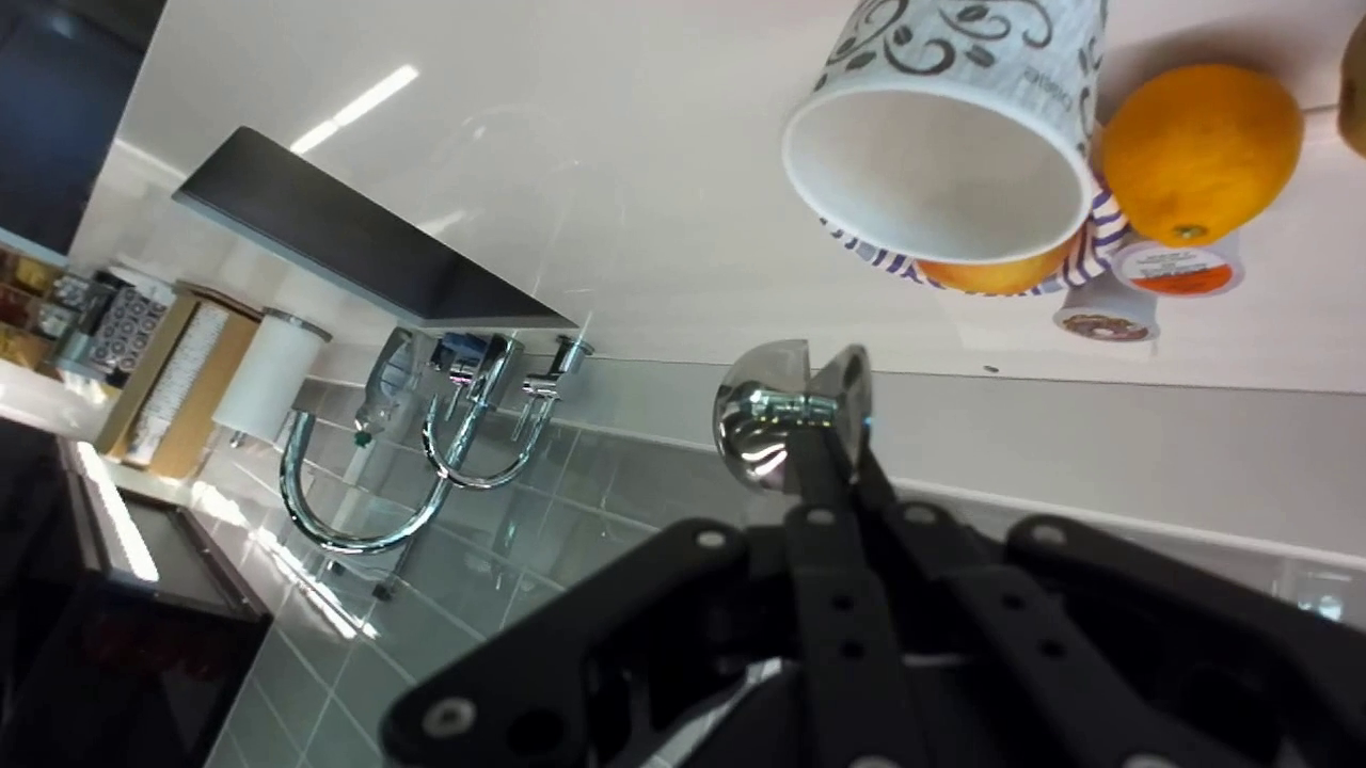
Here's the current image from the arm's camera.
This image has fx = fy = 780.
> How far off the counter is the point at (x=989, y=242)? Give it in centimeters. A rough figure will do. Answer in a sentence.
It's 11 centimetres up.
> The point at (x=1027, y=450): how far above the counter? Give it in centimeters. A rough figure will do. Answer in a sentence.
Its height is 6 centimetres.
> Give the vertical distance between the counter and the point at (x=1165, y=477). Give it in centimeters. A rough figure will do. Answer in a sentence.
It's 6 centimetres up.
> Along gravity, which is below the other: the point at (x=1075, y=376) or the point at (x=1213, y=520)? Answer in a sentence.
The point at (x=1075, y=376) is lower.
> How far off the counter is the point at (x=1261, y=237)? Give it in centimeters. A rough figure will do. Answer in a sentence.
Its height is 0 centimetres.
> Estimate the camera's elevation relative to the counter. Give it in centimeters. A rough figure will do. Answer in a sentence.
It's 25 centimetres up.
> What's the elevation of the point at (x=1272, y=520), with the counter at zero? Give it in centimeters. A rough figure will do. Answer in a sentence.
Its height is 8 centimetres.
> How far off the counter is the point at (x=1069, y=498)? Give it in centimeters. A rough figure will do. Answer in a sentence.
It's 9 centimetres up.
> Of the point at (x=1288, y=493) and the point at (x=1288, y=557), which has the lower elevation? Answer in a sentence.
It's the point at (x=1288, y=493).
